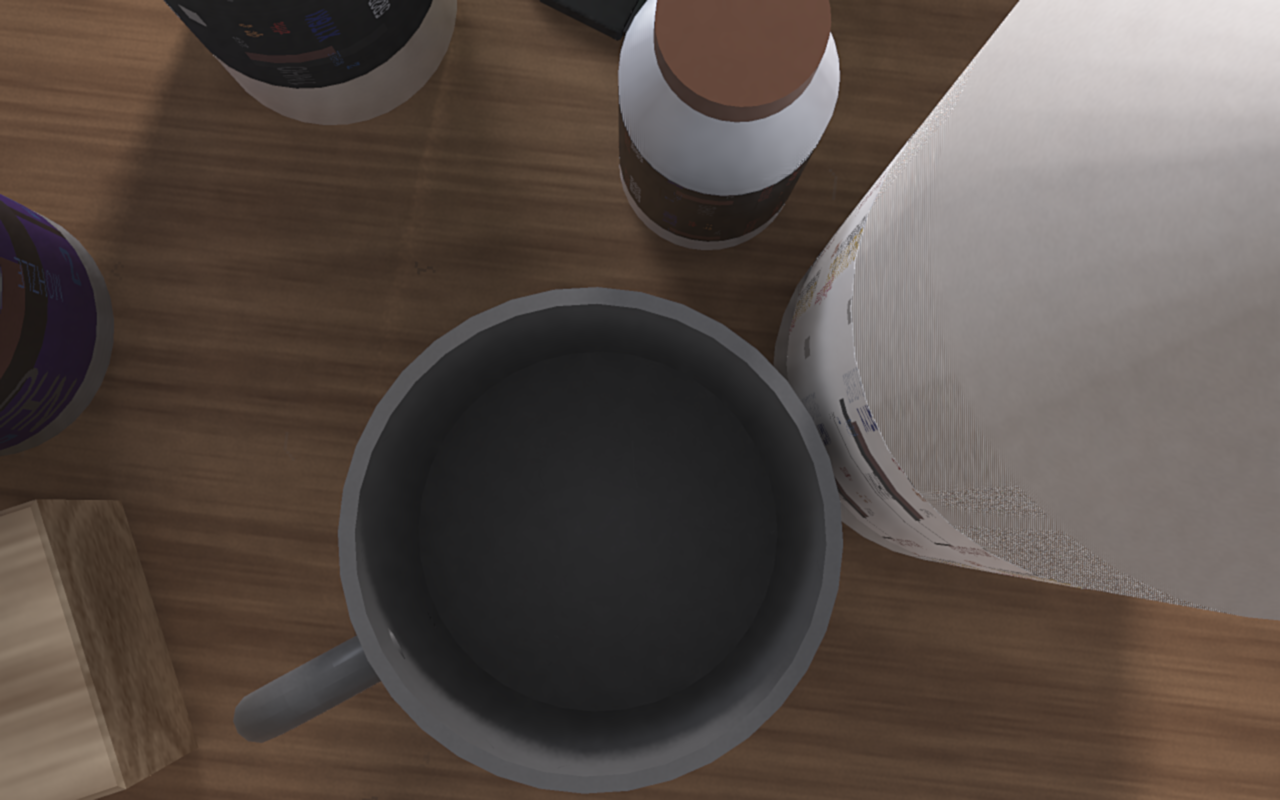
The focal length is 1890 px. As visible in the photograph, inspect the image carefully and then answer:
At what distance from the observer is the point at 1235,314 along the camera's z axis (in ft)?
0.595

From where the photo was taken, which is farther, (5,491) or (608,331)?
(5,491)

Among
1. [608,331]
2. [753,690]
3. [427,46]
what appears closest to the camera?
[753,690]

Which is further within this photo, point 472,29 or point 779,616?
point 472,29

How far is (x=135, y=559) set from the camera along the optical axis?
0.443 metres

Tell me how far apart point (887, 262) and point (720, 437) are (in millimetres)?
191

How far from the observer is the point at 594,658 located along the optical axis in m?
0.443

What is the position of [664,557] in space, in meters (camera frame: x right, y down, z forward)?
(0.006, 0.037, 0.445)

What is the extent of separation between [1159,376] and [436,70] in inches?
11.47

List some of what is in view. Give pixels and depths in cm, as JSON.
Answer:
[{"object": "bottle", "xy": [722, 112], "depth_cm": 32.5}]

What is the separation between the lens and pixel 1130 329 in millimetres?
193

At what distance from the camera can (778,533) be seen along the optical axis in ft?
1.450

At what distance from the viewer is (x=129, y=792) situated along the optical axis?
0.444 meters

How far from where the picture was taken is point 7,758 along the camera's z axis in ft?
1.240

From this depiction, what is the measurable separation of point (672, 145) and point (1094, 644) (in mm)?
175

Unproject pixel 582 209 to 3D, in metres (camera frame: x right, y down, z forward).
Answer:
(-0.014, -0.046, 0.453)

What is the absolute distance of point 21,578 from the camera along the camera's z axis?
14.96 inches

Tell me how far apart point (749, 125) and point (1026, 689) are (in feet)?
0.578
